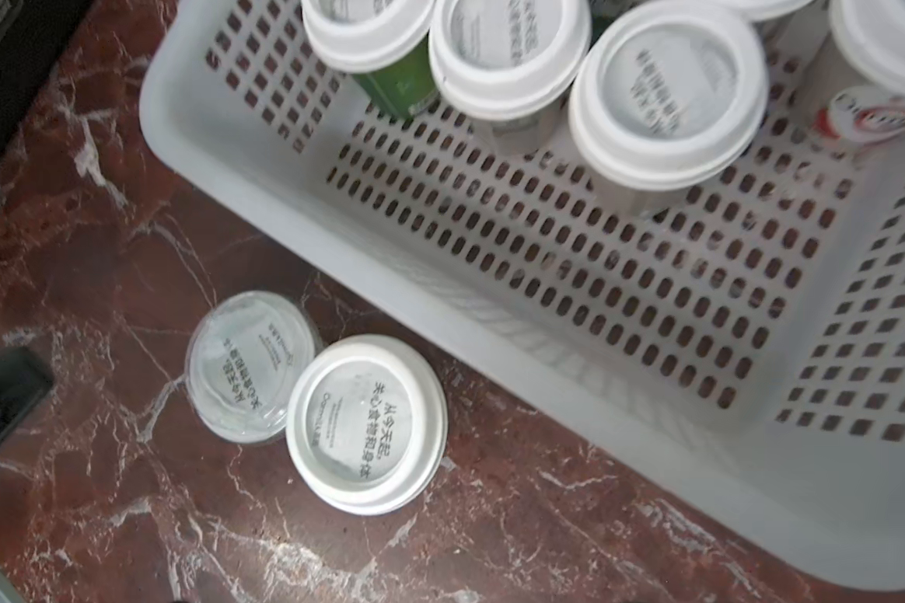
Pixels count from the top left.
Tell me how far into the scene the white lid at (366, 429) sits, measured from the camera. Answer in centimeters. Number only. 23.1
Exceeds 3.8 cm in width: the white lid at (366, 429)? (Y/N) Y
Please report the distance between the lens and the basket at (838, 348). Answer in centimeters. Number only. 22.2
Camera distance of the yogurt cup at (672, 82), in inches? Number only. 8.4
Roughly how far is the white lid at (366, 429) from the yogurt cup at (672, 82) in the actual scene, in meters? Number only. 0.185
